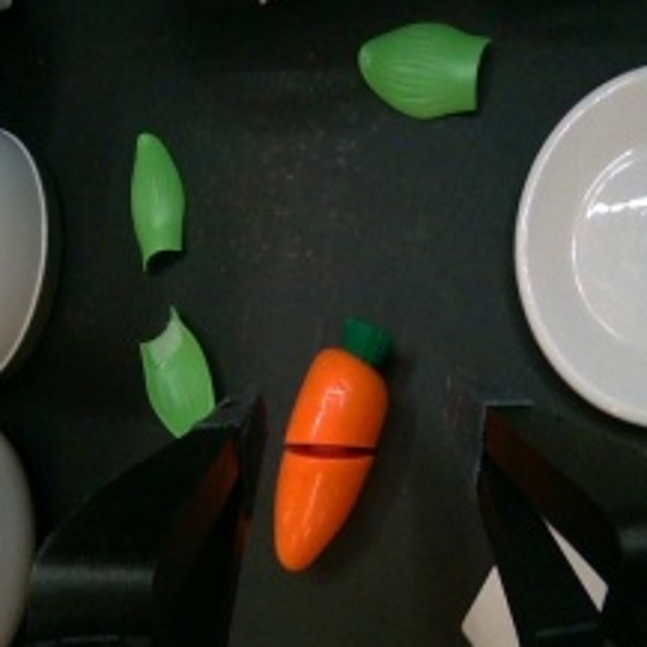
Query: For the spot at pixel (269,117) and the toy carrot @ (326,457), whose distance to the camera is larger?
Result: spot at pixel (269,117)
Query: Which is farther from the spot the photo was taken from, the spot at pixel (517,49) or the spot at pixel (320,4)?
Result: spot at pixel (320,4)
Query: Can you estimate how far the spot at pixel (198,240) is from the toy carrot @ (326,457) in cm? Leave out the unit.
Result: 12.7
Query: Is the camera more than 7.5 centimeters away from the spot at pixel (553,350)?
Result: Yep
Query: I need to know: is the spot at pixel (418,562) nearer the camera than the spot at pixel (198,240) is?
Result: Yep
